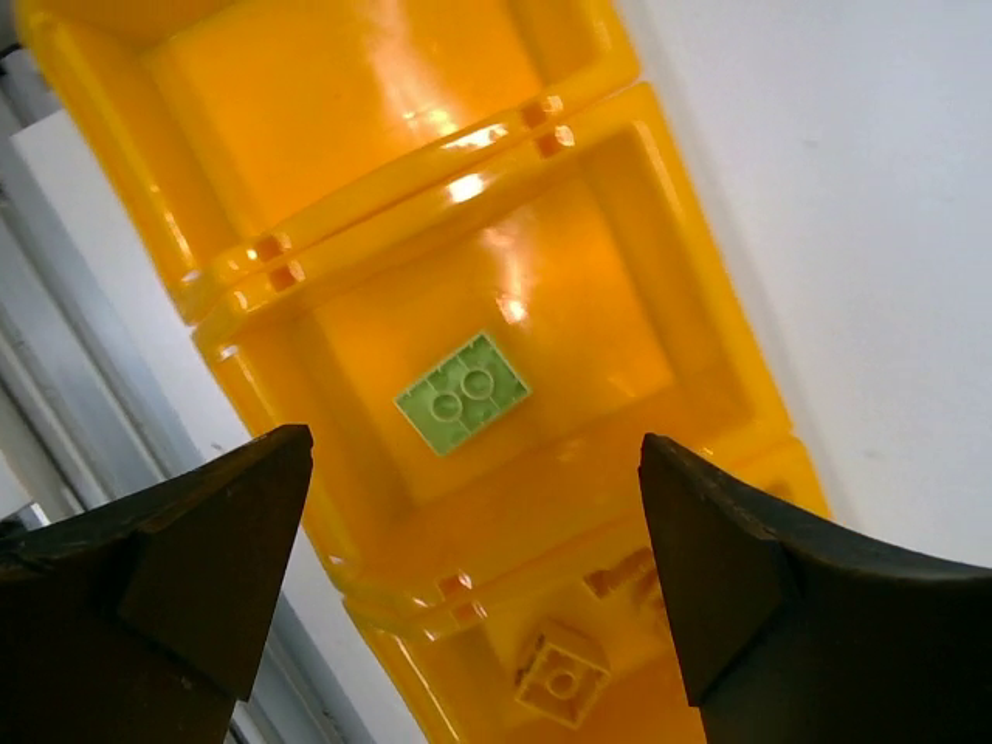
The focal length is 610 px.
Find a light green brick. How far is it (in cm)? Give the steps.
Location: (473, 386)
Edges: (419, 431), (506, 361)
Size in the image = √((506 − 419)² + (431 − 361)²) = 112 px
Physical size ≈ 4.5 cm
Distance = focal length × physical size / size in the image = 610 × 4.5 / 112 = 24.5 cm
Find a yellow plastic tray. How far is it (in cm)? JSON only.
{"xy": [228, 115], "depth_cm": 24.5}
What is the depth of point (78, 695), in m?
0.07
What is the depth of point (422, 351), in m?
0.26
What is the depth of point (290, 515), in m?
0.14
